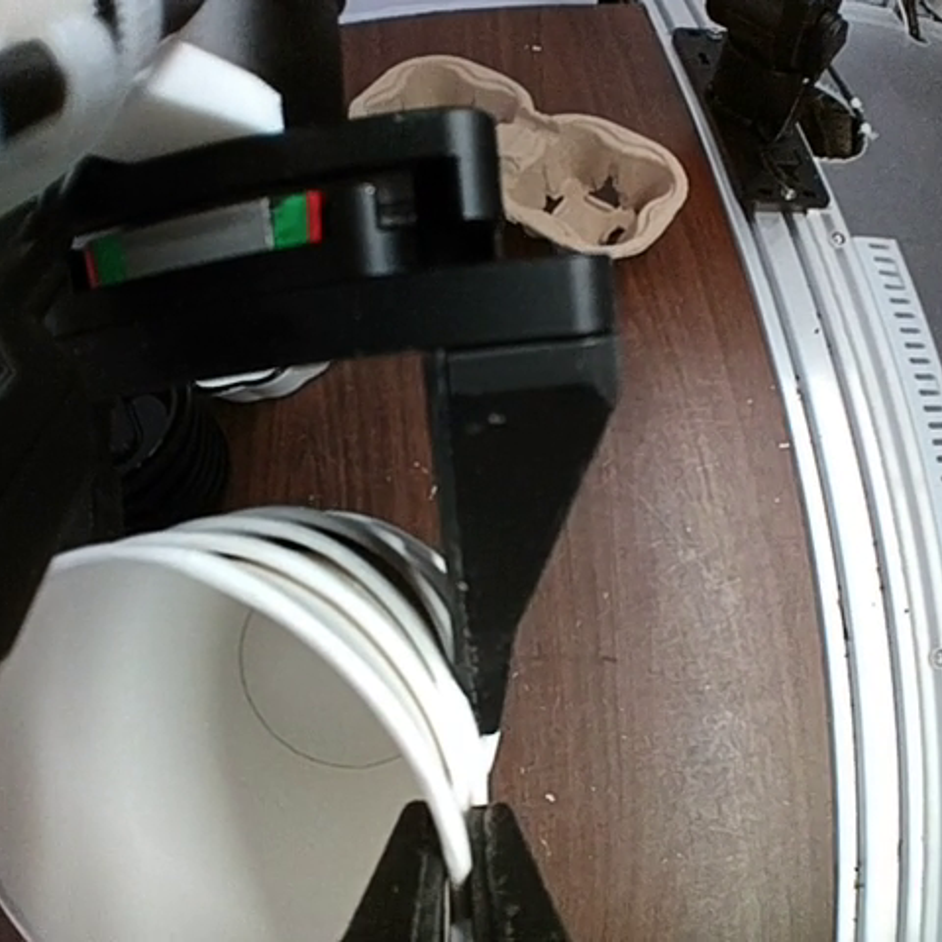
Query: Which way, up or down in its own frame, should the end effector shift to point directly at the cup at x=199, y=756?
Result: Down
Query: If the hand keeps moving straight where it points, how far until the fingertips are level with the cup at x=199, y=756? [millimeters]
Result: 36 mm
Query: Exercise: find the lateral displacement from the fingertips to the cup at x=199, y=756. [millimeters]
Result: Left by 59 mm
